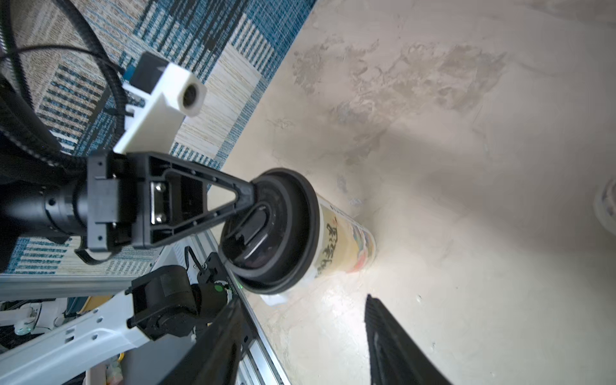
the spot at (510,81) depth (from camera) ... 25.2 centimeters.
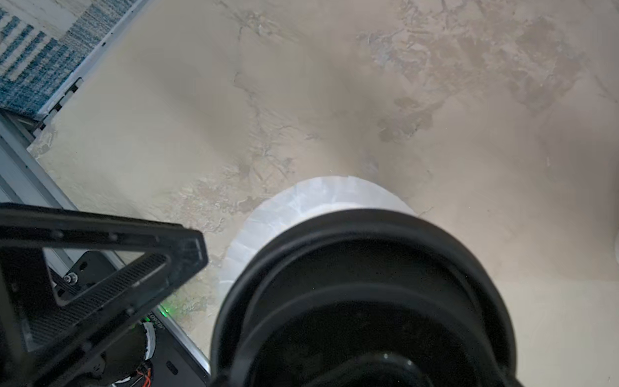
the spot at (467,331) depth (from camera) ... 7.3 centimeters.
